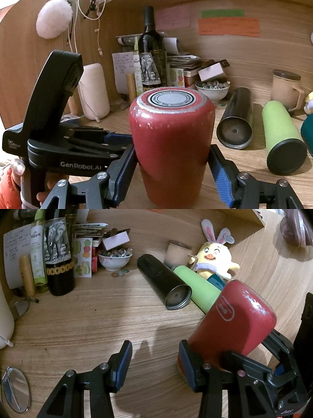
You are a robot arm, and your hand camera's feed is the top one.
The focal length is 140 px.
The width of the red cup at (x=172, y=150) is 5.5 centimetres.
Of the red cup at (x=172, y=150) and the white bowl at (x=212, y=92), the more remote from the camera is the white bowl.
